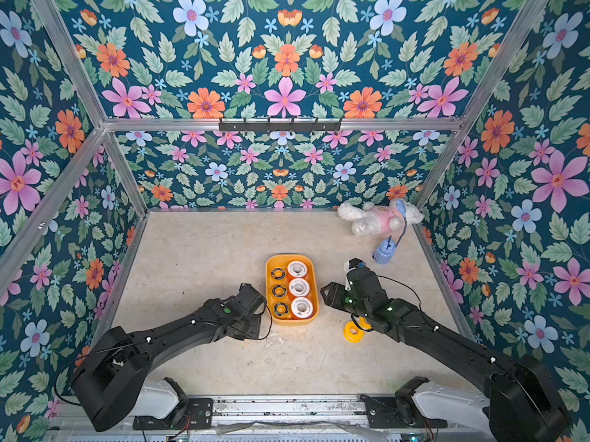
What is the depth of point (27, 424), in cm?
68.1
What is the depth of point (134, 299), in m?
0.972
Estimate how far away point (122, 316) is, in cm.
93.8
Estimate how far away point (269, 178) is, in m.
1.142
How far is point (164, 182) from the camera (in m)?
1.155
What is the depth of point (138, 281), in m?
1.015
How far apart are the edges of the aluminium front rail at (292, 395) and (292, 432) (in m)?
0.083
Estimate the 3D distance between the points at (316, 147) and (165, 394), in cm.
88.4
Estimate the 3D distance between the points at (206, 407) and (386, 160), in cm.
101.8
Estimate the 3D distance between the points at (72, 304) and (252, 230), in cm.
64.7
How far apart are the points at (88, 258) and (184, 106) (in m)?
0.578
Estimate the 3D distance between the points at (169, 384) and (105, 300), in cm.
50.1
